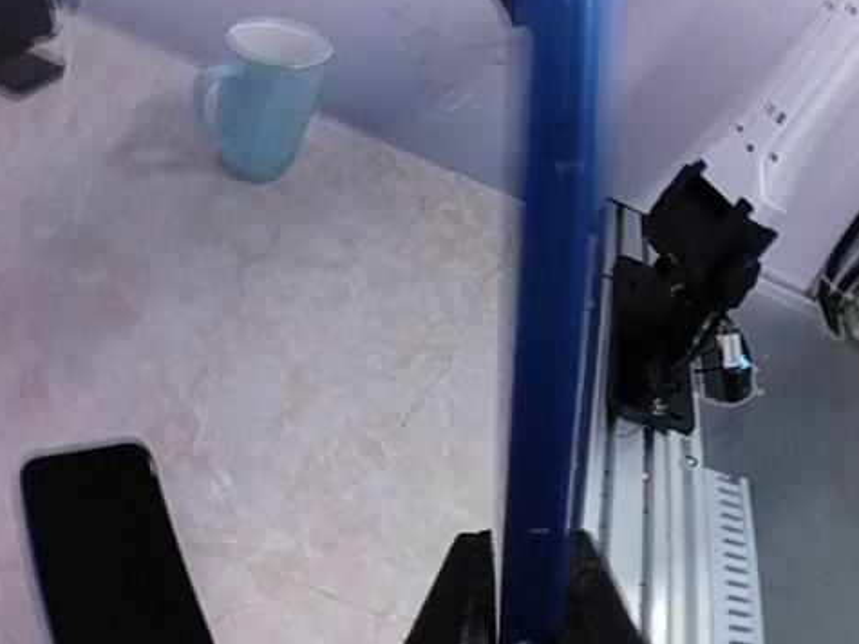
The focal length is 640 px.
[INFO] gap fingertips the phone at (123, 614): 23cm
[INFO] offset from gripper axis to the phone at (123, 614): left 17cm, down 15cm
